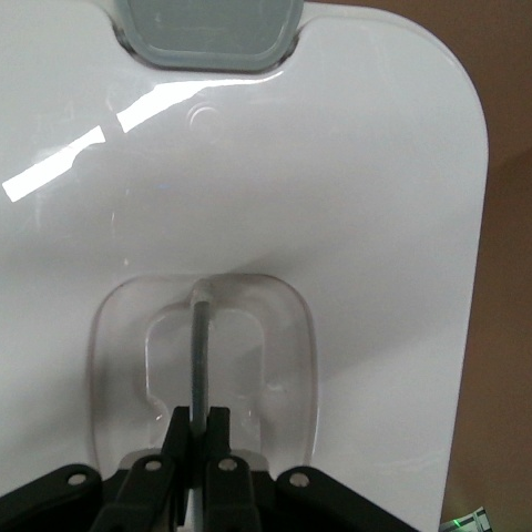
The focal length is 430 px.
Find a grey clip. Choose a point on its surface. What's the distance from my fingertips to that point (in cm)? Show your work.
Where the fingertips would meet: at (200, 433), depth ≈ 16.4 cm
Grey clip: at (242, 36), depth ≈ 14.9 cm
Forward = object depth - fingertip depth = 14.9 - 16.4 = -1.5 cm
Right of the fingertips ≈ 1.6 cm
Down from the fingertips ≈ -14.4 cm
Straight-line distance = sqrt(forward^2 + right^2 + down^2) = sqrt((-1.5)^2 + 1.6^2 + (-14.4)^2) = 14.6 cm
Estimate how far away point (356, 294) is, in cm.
17.8
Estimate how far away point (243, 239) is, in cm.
17.1
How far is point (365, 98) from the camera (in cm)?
15.7
